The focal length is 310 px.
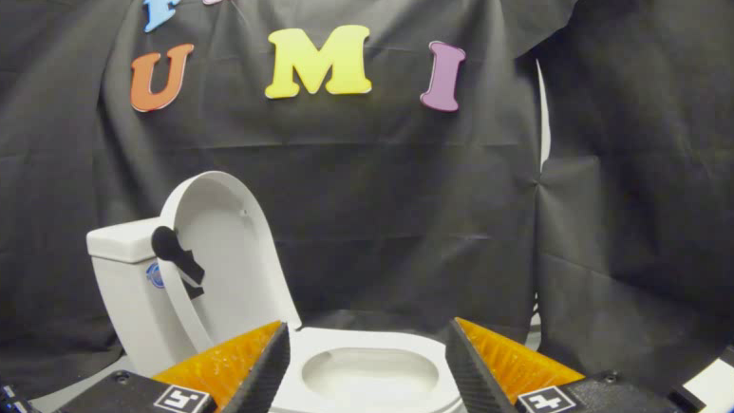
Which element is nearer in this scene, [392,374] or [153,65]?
[392,374]

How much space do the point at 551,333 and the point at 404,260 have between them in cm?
67.7

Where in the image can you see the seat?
(423, 406)

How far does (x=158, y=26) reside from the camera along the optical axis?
87.7 centimetres

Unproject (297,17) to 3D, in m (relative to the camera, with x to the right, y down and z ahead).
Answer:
(-0.282, -0.864, 0.970)

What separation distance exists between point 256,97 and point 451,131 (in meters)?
0.758

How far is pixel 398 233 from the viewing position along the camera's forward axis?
1.205 metres

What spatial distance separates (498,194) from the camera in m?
1.099

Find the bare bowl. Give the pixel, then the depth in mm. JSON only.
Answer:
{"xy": [369, 374], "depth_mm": 633}

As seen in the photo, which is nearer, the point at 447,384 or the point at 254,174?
the point at 447,384

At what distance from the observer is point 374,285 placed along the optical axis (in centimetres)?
125.9

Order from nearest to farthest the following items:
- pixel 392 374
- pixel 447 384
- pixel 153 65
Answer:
pixel 447 384 < pixel 392 374 < pixel 153 65

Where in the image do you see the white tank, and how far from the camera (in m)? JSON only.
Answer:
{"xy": [134, 288], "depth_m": 0.328}

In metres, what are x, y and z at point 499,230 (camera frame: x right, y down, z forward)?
(0.516, 0.106, 1.109)

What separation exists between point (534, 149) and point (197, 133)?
1284 mm

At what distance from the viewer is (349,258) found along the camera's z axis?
1228 mm

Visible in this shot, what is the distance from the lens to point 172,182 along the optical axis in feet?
3.488

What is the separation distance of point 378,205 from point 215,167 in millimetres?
665

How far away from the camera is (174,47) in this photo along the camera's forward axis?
3.037 feet

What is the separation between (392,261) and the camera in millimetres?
1234
